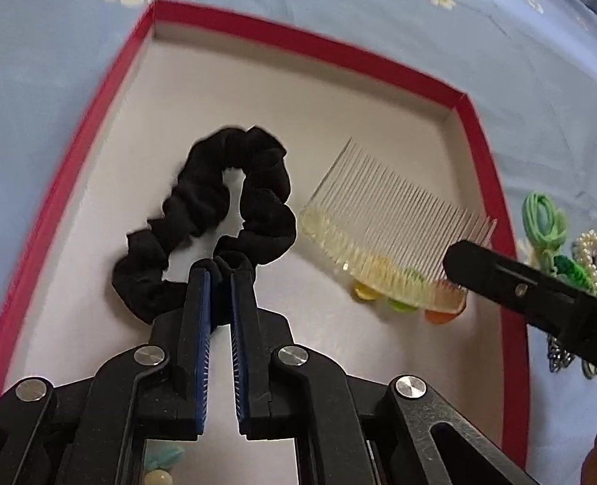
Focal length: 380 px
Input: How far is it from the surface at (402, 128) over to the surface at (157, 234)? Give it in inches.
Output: 6.4
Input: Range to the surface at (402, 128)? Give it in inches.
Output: 8.9
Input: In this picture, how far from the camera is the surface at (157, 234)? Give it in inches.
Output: 5.2
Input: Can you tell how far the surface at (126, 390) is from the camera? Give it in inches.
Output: 2.6
